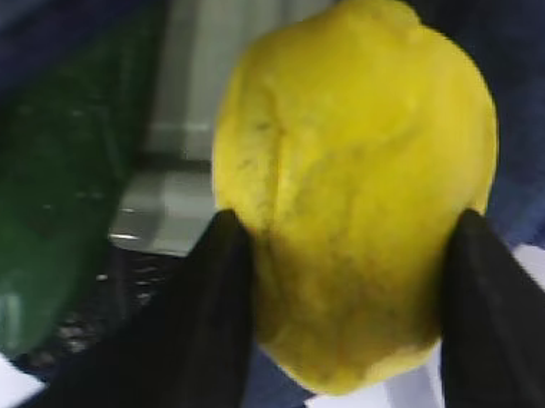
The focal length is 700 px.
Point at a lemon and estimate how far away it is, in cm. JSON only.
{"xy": [356, 139], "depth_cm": 9.9}
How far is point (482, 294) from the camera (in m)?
0.09
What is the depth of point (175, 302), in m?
0.09
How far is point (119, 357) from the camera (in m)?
0.08
